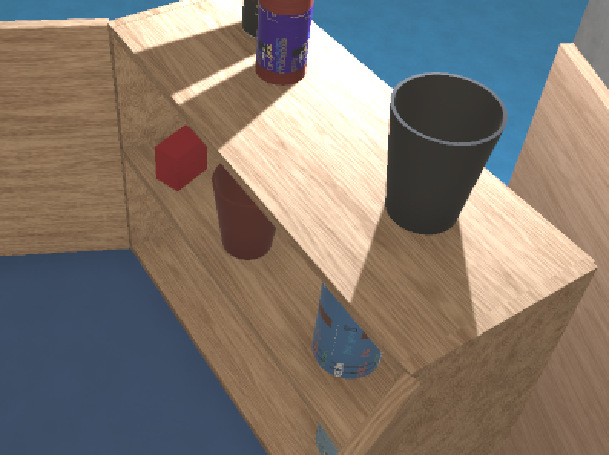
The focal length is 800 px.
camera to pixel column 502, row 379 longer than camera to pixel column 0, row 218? No.
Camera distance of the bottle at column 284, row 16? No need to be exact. 725 mm.
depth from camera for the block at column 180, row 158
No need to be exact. 888 mm.
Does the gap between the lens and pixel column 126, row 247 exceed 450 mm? Yes.
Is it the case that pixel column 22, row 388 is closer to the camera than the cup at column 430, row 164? No.
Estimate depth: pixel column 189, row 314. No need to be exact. 1022 mm.
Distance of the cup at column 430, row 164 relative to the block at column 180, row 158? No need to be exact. 374 mm.
